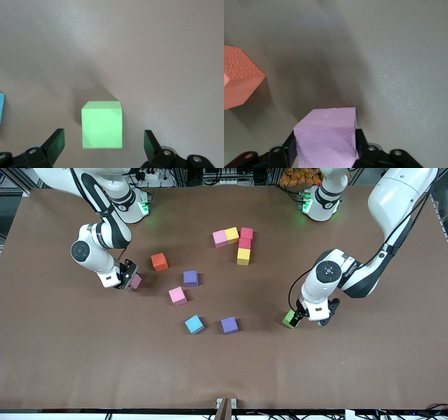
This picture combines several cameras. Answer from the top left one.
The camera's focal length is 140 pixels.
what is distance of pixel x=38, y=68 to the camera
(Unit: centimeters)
Somewhere near 24.8 cm.
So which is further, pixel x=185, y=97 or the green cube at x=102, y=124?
Pixel x=185, y=97 is more distant.
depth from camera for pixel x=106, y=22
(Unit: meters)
0.250 m, roughly.
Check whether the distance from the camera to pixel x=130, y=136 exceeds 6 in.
Yes
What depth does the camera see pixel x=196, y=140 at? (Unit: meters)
0.274 m.
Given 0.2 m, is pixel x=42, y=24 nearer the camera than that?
No
